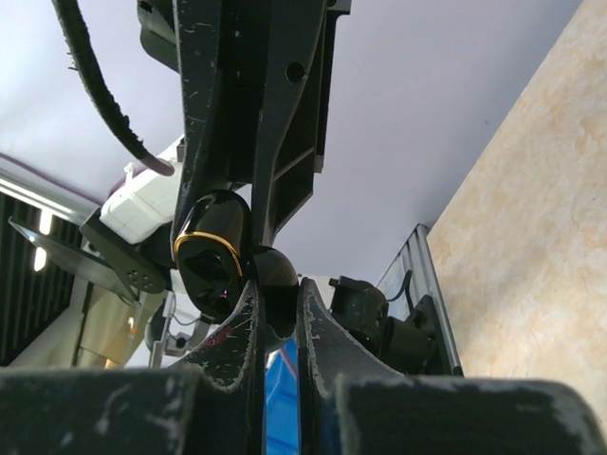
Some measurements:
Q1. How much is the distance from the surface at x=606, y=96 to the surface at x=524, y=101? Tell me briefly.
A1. ~17.4cm

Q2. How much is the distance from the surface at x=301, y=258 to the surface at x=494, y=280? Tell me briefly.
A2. ~44.1cm

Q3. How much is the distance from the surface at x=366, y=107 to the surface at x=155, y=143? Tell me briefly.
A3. ~39.9cm

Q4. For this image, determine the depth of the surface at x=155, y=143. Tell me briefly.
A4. The surface at x=155, y=143 sits about 77.5cm away.

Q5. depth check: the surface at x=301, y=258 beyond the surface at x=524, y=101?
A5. Yes.

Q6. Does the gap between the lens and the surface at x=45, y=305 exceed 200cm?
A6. Yes.

